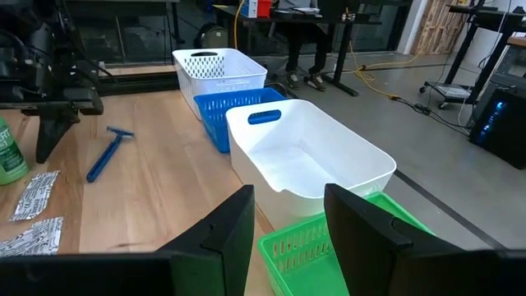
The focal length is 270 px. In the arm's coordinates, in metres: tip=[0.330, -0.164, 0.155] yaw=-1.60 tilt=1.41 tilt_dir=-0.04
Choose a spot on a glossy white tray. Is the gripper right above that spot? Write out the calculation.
Glossy white tray: at (311, 160)
Where the gripper would land: below the picture
Offset right in the picture: about 0.069 m
Offset up in the picture: about 0.266 m
Picture right, in the arm's axes = (cos(yaw), sin(yaw)) = (cos(-1.60), sin(-1.60)) = (-0.029, -1.000)
Picture up, in the arm's axes = (-sin(yaw), cos(yaw)) = (1.000, -0.029)
Move = offset right * picture right + offset up * picture up = 0.069 * (-0.029, -1.000) + 0.266 * (1.000, -0.029) = (0.264, -0.077) m
New position = tip + move = (0.330, -0.164) + (0.264, -0.077) = (0.594, -0.241) m
Distance to move = sqrt(0.264^2 + (-0.077)^2) = 0.275 m
Lined up (within 0.02 m)? 0.275 >= 0.02, so no
